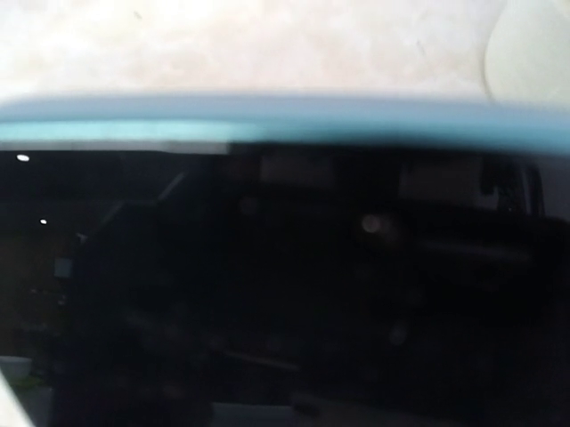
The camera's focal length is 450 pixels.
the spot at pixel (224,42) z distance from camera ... 283 mm
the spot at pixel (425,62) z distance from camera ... 254 mm
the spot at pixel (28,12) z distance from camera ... 331 mm
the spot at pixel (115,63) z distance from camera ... 296 mm
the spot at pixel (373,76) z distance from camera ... 258 mm
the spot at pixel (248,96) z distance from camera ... 269 mm
